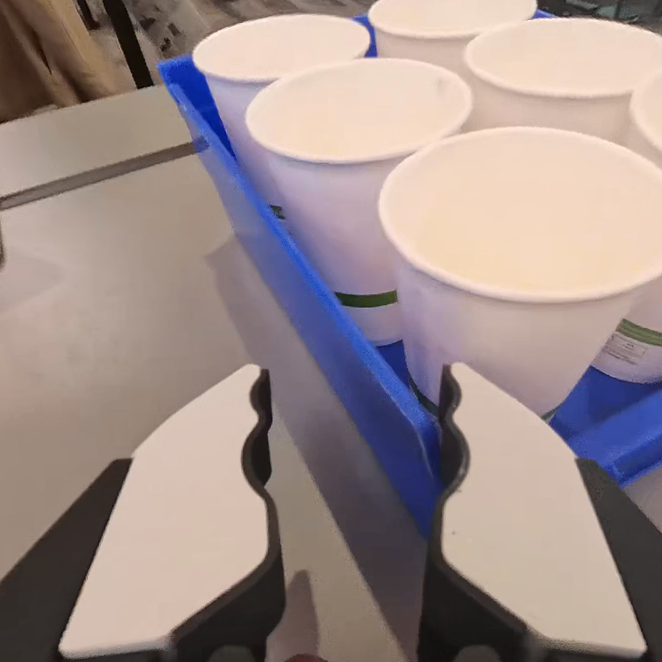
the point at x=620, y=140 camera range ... 199 millimeters
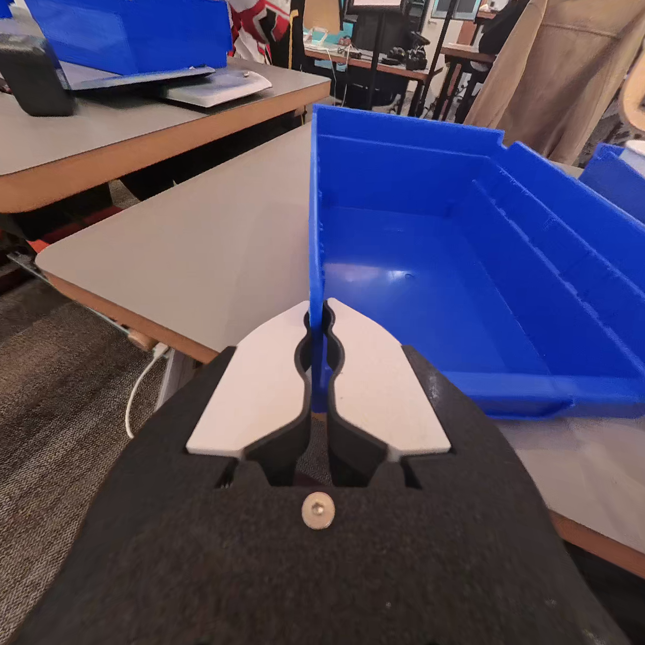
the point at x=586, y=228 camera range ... 199 millimeters
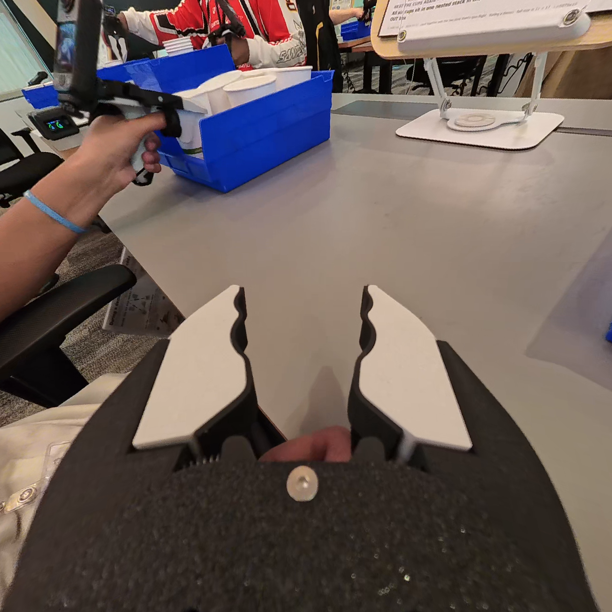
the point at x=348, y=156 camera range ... 448 millimeters
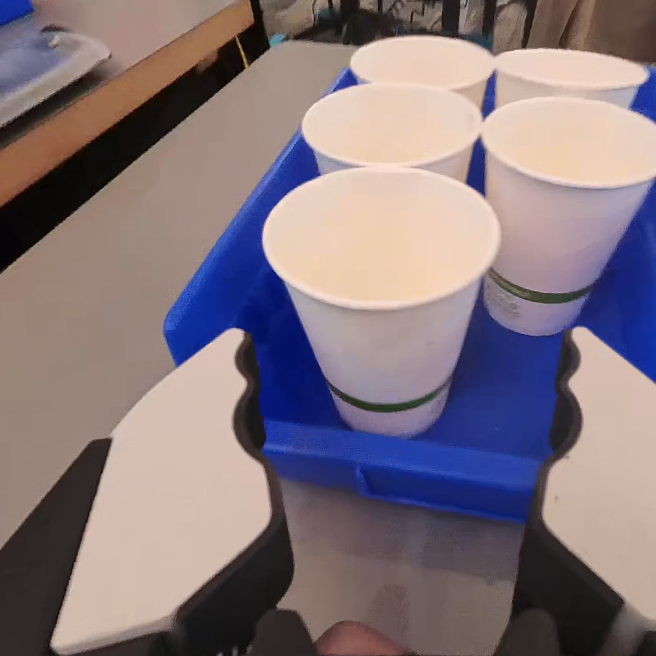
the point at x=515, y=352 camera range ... 274 millimeters
